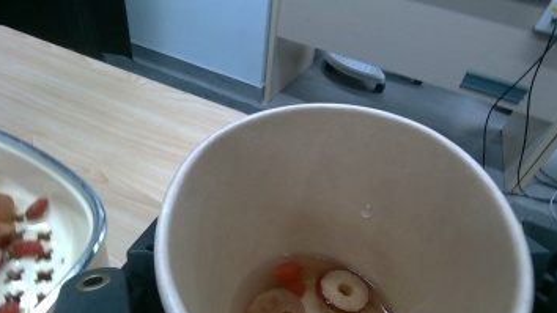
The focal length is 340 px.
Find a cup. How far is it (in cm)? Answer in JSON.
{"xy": [351, 181], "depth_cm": 11.6}
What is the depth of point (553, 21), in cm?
102.4
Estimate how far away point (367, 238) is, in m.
0.128
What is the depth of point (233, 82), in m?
1.649
